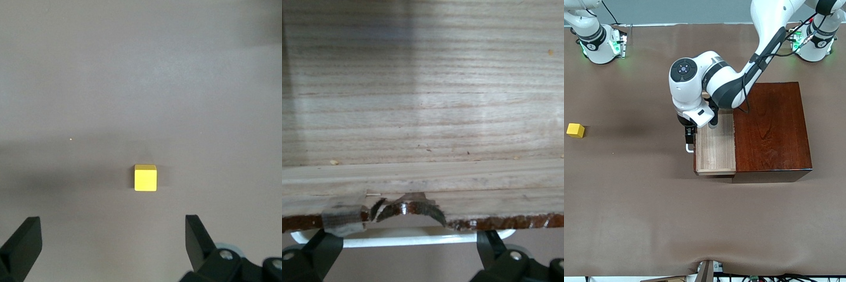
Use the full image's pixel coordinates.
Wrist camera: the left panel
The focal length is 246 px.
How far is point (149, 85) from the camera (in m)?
0.565
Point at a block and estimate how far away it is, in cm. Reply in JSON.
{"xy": [145, 178], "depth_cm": 54.0}
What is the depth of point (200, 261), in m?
0.122
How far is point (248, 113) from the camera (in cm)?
56.8
